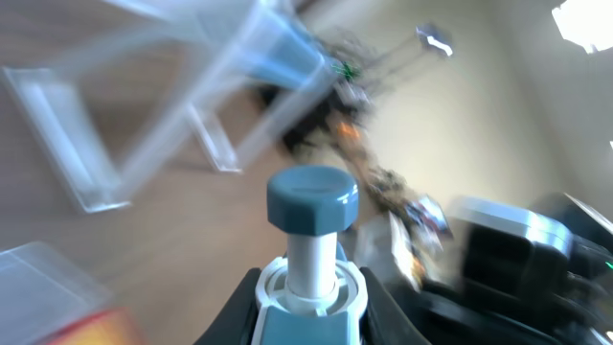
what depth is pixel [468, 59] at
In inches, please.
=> around 106.9in
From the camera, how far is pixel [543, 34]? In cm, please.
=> around 259.7cm
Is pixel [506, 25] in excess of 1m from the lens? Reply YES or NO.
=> YES
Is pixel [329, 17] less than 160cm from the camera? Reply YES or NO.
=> NO
